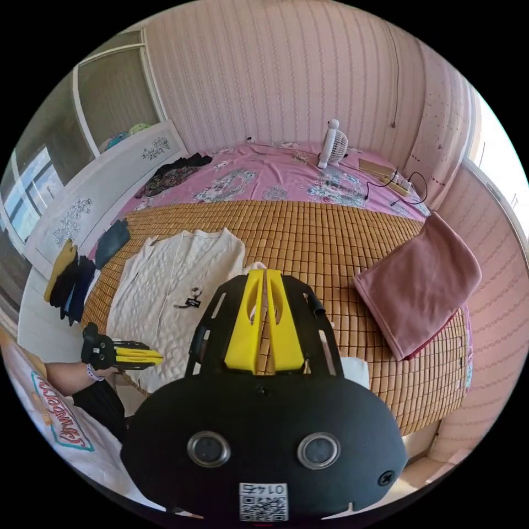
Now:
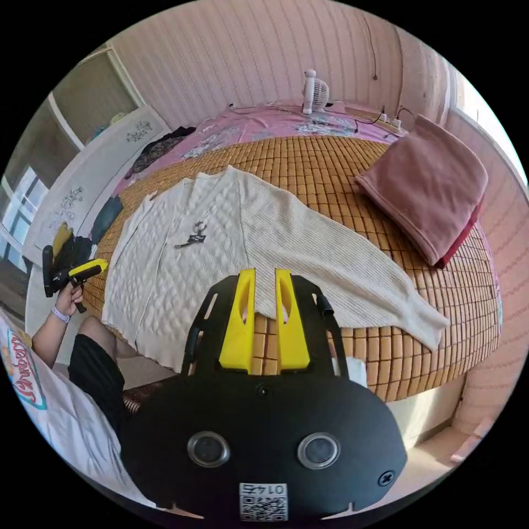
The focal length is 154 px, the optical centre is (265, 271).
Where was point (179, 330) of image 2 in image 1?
hidden
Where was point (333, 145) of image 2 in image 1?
[341, 220]
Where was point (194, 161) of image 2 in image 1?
[206, 208]
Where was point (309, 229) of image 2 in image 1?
hidden
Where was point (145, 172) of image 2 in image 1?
[155, 200]
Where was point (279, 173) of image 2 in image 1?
[285, 255]
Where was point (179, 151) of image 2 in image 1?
[192, 187]
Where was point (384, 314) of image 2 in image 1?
hidden
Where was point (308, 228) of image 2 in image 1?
hidden
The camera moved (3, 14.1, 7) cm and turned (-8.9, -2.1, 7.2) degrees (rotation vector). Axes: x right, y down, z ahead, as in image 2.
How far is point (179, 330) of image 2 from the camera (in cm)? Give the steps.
Match in image 1: hidden, so can't triangulate
Depth by eye ≈ 27.5 cm
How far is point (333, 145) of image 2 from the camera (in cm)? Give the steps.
Match in image 1: (341, 220)
Lens distortion: too large to triangulate
Depth by eye ≈ 40.5 cm
